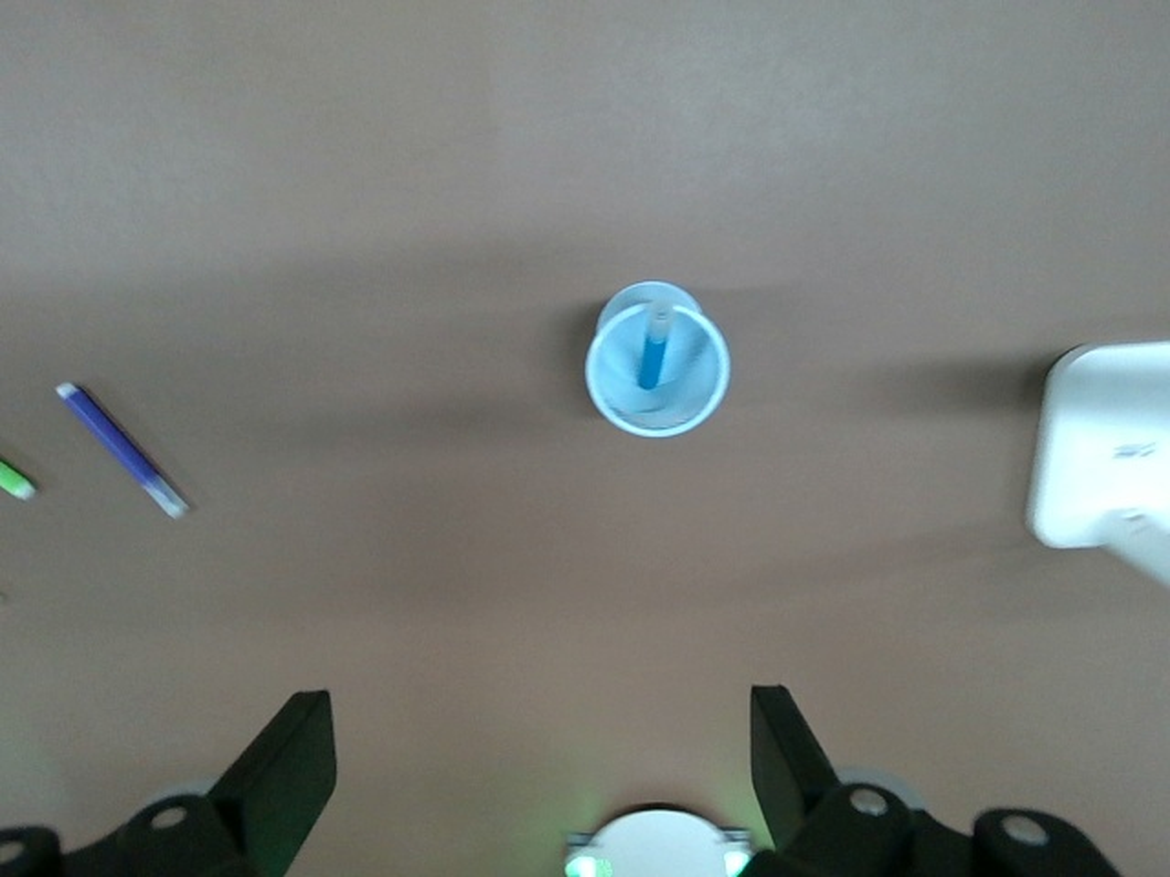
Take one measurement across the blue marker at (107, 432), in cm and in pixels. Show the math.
True size ≈ 13.5 cm
Opposite edges: (63, 384), (181, 512)
Size in the image = √((181 - 63)² + (512 - 384)²) = 174 px
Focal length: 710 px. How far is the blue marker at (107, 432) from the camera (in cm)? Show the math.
Distance = focal length × true size / size in the image = 710 × 13.5 / 174 = 55.1 cm
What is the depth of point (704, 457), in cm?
57.7
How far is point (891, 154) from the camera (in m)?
0.488
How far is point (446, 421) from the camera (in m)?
0.573
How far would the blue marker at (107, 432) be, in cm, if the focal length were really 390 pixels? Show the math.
Distance = focal length × true size / size in the image = 390 × 13.5 / 174 = 30.3 cm
